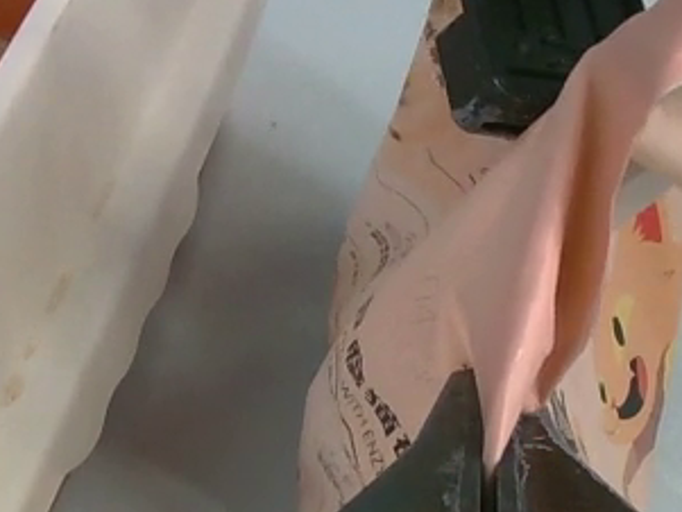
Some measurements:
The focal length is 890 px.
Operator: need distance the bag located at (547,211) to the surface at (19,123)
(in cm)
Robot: ~21.6 cm
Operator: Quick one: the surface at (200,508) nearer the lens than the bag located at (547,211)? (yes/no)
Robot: No
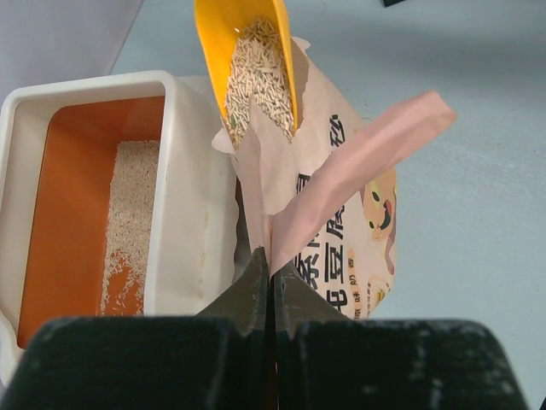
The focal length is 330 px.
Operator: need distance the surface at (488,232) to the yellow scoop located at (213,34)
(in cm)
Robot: ~32.8 cm
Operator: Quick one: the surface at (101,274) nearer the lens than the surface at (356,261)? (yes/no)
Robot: No
